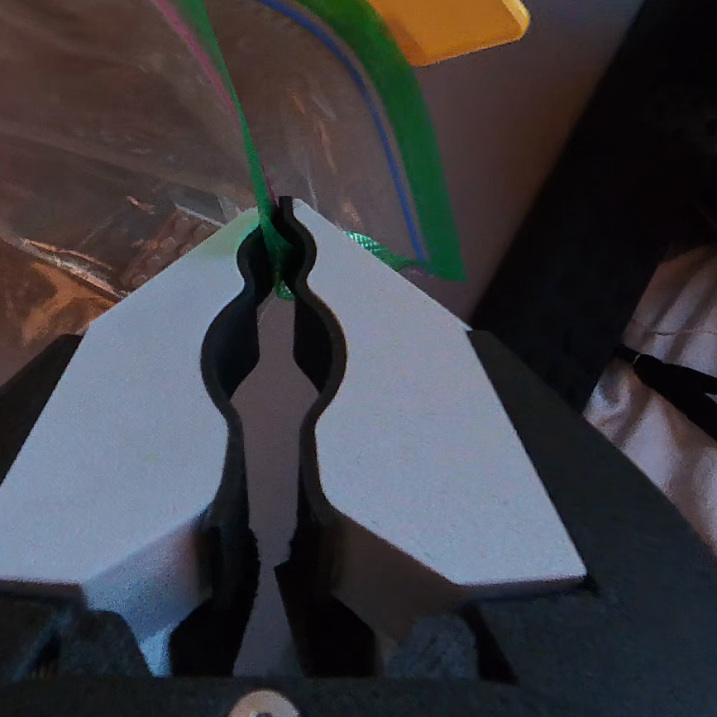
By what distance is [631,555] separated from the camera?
0.240 ft

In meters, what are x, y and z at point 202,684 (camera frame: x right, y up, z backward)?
(-0.013, -0.025, -0.056)

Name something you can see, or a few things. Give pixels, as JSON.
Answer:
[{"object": "clear plastic bag", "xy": [92, 102]}]

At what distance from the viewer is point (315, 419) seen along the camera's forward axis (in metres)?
0.084

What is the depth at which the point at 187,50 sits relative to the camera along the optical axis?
128mm

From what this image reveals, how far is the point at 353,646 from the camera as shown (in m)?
0.335

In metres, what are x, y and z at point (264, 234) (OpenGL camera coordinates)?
(-0.018, 0.024, -0.120)

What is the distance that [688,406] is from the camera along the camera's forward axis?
36.5cm

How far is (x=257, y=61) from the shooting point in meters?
0.137

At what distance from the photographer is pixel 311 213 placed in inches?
4.84

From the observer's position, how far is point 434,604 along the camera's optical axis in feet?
0.227
